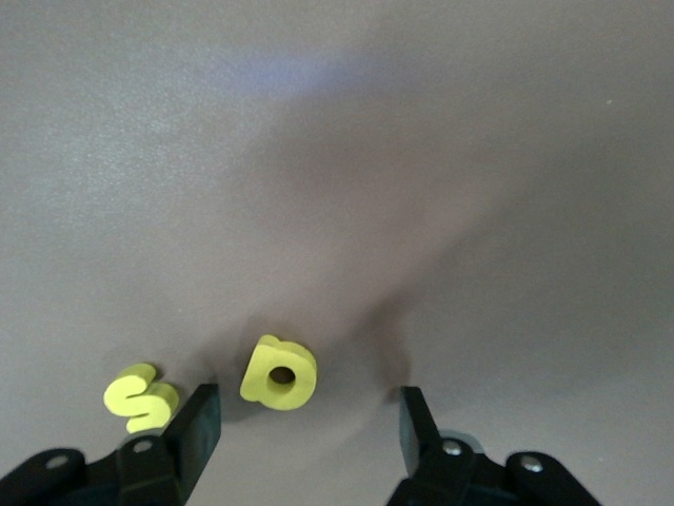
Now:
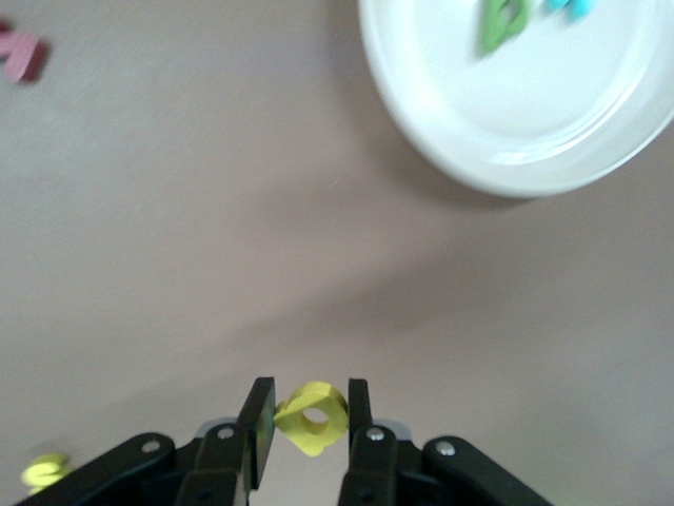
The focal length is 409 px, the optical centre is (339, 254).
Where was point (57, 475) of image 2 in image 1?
[146, 397]
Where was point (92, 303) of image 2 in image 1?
[90, 60]
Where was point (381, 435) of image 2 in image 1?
on the gripper
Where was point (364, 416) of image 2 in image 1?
on the gripper
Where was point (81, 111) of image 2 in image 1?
out of view
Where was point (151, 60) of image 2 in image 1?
out of view
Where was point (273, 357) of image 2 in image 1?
[448, 84]
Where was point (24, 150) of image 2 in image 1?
out of view
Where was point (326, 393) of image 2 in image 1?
moved
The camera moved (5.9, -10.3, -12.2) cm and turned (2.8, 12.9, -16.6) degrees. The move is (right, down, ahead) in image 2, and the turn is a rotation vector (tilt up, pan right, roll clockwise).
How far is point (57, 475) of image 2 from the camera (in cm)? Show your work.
Match in image 1: (146, 397)
Lens distortion: small
Corrected for the turn = (146, 397) rotated by (-2.8, -12.9, 16.6) degrees = (-31, 358)
Disparity in y = 358 − 475 = -117 px
Pixels from centre = 358 − 254 = 104 px
Depth = (focal length × move down − pixels from centre × move ahead) ÷ disparity = (409 × (-10.3) − 104 × (-12.2)) ÷ (-117) = (-4212.7 − (-1268.8)) ÷ (-117) = -2943.9 ÷ (-117) = 25.2 cm
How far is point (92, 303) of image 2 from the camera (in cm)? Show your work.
Match in image 1: (90, 60)
Lens distortion: small
Corrected for the turn = (90, 60) rotated by (-2.8, -12.9, 16.6) degrees = (31, -31)
Disparity in y = -31 − 303 = -334 px
Pixels from centre = -31 − 254 = -285 px
Depth = (focal length × move down − pixels from centre × move ahead) ÷ disparity = (409 × (-10.3) − (-285) × (-12.2)) ÷ (-334) = (-4212.7 − 3477) ÷ (-334) = -7689.7 ÷ (-334) = 23.0 cm
